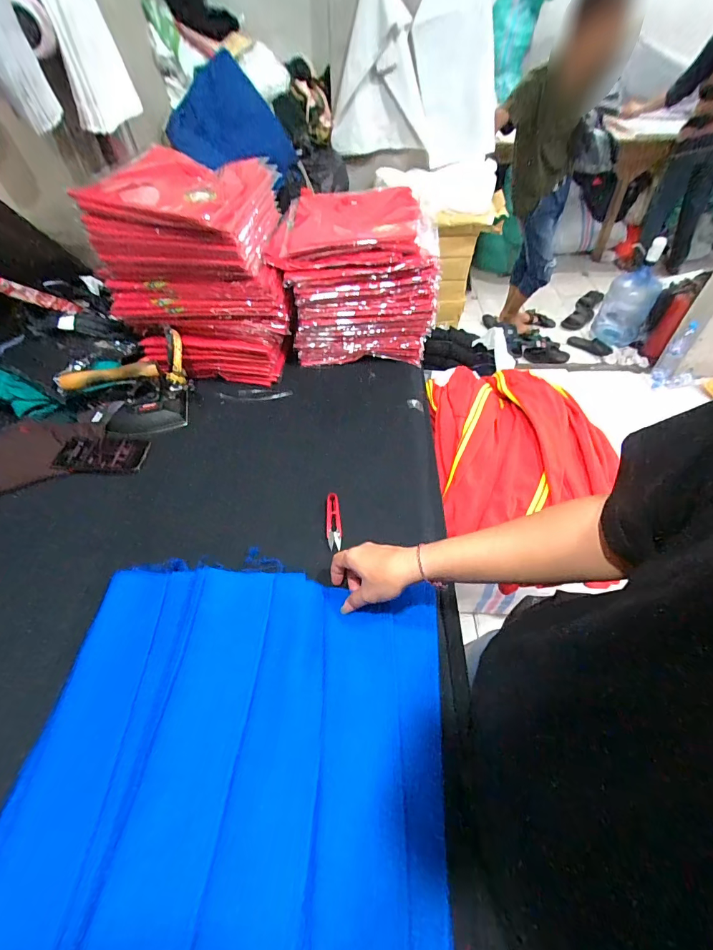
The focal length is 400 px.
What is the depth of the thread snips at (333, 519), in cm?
66.2
